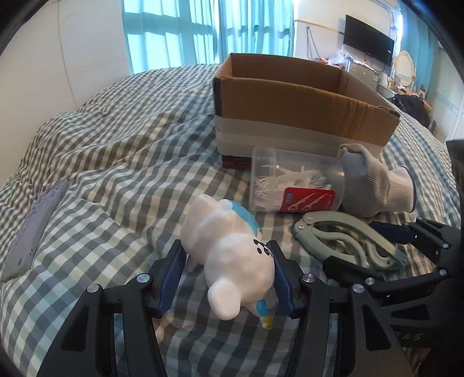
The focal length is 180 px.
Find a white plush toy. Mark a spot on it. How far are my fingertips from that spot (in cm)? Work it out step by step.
Where the fingertips would meet: at (224, 245), depth: about 13.1 cm
White plush toy: at (219, 233), depth: about 8.8 cm
Ahead = object depth - fingertip depth = 8.8 - 13.1 = -4.3 cm
Right of the fingertips: about -0.2 cm
Down from the fingertips: about -1.7 cm
Distance = sqrt(ahead^2 + right^2 + down^2) = sqrt((-4.3)^2 + (-0.2)^2 + (-1.7)^2) = 4.6 cm
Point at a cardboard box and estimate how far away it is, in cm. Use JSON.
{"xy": [292, 103], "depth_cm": 13.5}
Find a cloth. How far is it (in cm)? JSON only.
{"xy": [374, 190], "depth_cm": 12.5}
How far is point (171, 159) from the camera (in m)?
0.21
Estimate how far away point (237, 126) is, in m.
0.16
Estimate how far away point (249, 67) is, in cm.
25.2
